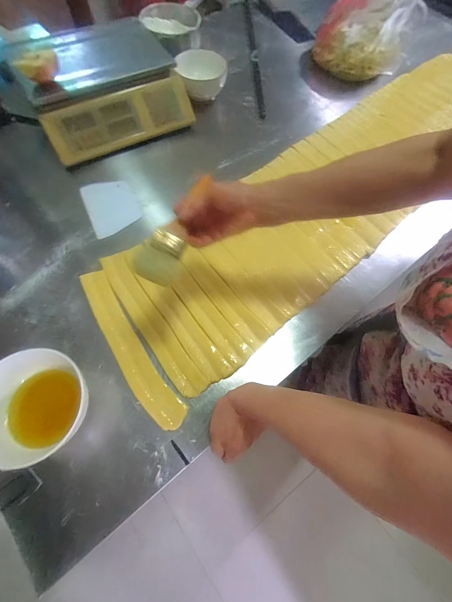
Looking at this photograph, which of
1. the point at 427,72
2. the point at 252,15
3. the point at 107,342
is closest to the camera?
the point at 107,342

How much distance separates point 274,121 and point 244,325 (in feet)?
1.945

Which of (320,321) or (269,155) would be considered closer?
(320,321)

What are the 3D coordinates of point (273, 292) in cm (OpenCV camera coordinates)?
(9.1, -1.5, 53.0)

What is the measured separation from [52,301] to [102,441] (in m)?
0.272

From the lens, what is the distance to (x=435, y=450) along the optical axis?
0.194m

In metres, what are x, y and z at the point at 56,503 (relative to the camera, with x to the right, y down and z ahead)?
(-0.238, 0.285, 0.385)

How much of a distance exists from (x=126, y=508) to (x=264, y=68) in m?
1.120

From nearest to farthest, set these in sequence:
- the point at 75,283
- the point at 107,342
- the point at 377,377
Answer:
the point at 377,377 < the point at 107,342 < the point at 75,283

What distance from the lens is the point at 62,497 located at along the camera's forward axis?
0.388 m

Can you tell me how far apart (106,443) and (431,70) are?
1279 mm

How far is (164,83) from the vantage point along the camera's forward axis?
641 millimetres

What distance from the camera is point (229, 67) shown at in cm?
82.1

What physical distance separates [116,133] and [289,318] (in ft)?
1.918

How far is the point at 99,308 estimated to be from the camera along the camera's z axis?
50.8 centimetres

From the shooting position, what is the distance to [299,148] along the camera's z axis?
2.271 feet

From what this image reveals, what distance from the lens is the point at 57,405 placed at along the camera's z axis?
1.377 ft

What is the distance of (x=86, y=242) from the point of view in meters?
0.568

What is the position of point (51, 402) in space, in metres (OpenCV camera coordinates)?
(-0.264, 0.154, 0.417)

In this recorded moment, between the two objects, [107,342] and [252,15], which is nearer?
[107,342]

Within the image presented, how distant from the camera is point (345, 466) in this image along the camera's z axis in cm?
23.7

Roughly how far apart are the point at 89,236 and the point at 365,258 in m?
0.571

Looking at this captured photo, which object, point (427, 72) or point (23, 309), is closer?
point (23, 309)
